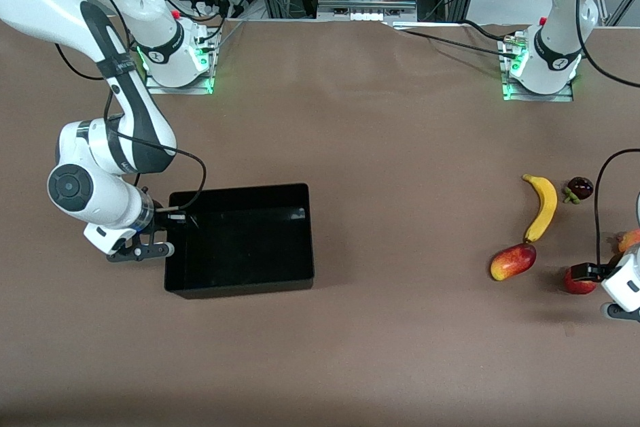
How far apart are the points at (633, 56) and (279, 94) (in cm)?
104.1
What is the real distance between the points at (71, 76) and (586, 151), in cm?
146.1
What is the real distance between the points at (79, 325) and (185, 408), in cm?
33.0
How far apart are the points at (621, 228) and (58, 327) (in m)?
1.395
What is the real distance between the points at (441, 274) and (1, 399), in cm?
105.1
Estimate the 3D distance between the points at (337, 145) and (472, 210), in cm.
40.2
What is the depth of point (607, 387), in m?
1.006
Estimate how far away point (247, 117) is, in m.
1.236
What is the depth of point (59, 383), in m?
1.003
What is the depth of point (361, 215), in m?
1.139
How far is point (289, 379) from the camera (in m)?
1.009
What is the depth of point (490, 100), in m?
1.245
